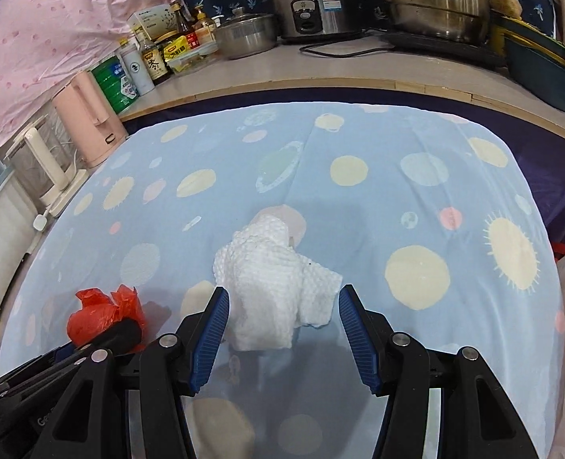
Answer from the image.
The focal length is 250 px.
Input: What's the depth of the blue planet-print cloth at (402, 211) in this frame (centimeters)? Answer in a sentence.
Output: The camera sees the blue planet-print cloth at (402, 211) at a depth of 17.0 centimeters.
Input: What's the depth of the crumpled white paper towel at (272, 282) in this frame (centimeters)? Answer in a sentence.
Output: The camera depth at the crumpled white paper towel at (272, 282) is 13.0 centimeters.
Input: The spot at (140, 101) — depth (centimeters)? Answer in a sentence.
Output: Seen from the camera, the spot at (140, 101) lies at a depth of 56.1 centimeters.
Input: Roughly how far is the blue planet-print cloth at (402, 211) from the crumpled white paper towel at (272, 282) in the actual scene (centimeters)? Answer in a sentence.
Output: Measured point to point, the blue planet-print cloth at (402, 211) and the crumpled white paper towel at (272, 282) are 11.1 centimeters apart.
